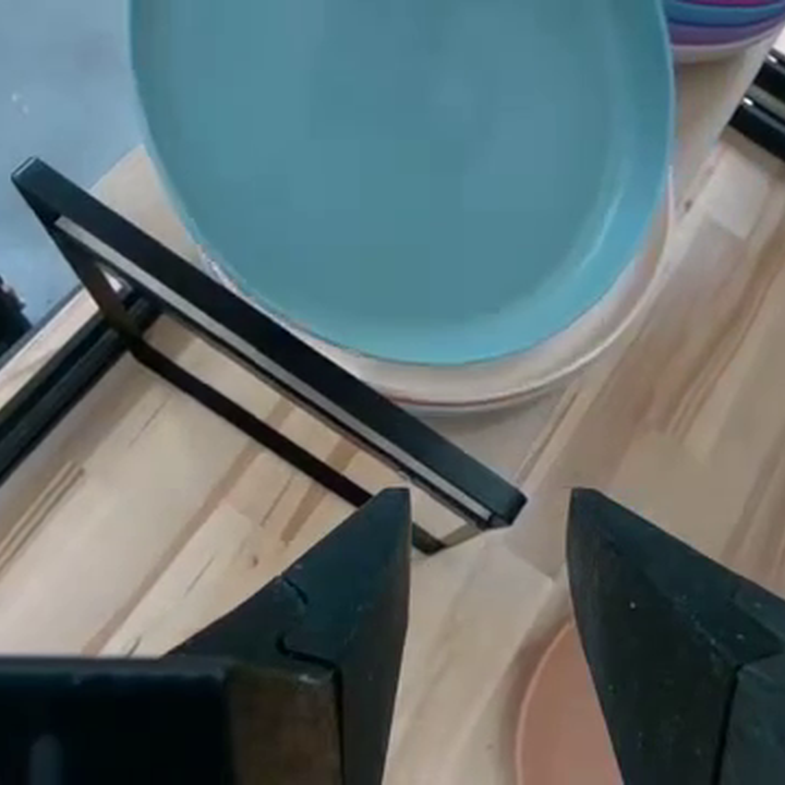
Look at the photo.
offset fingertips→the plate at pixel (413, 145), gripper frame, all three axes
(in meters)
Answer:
0.018 metres to the left, 0.054 metres up, 0.179 metres forward
